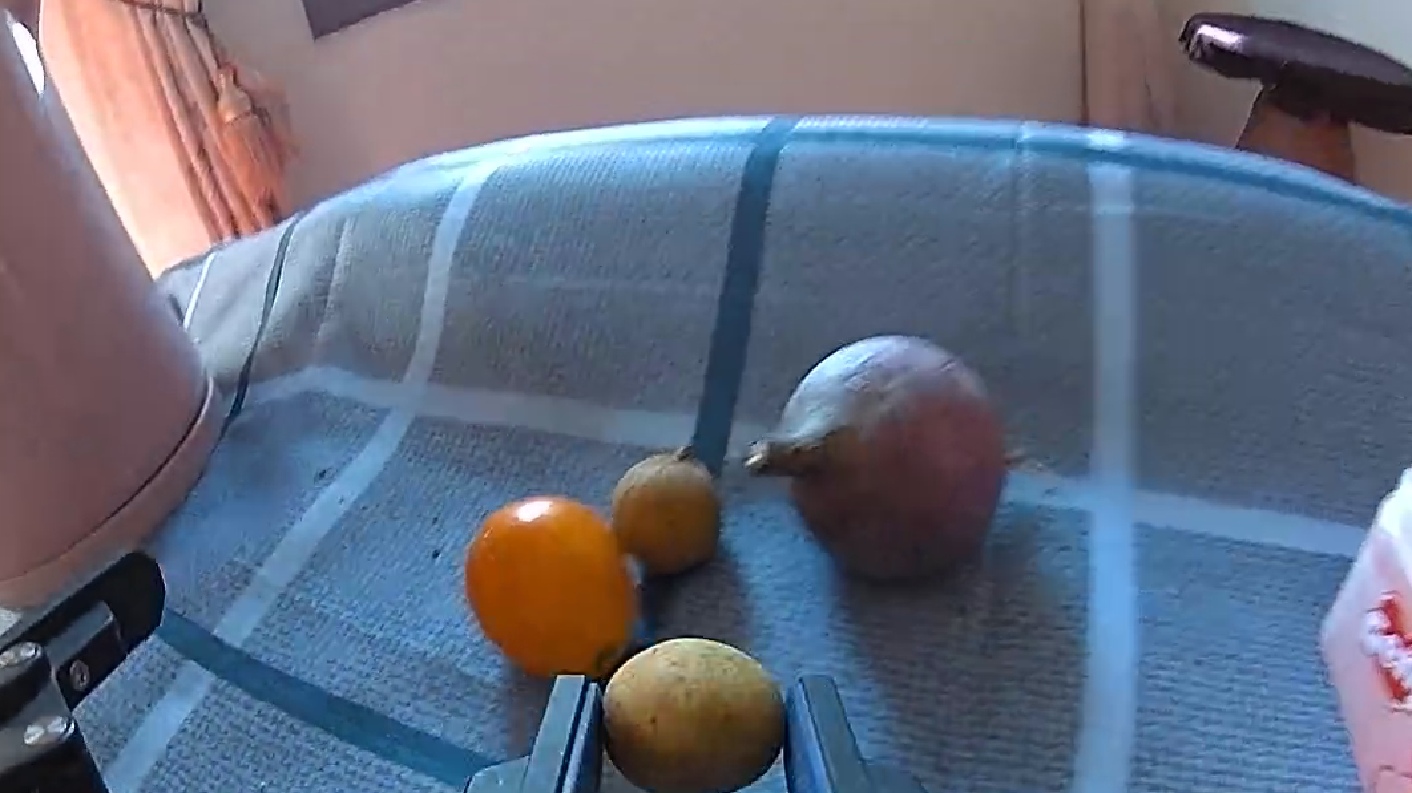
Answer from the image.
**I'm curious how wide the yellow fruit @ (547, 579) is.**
approximately 36mm

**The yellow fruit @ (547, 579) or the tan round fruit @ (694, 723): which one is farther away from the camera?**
the yellow fruit

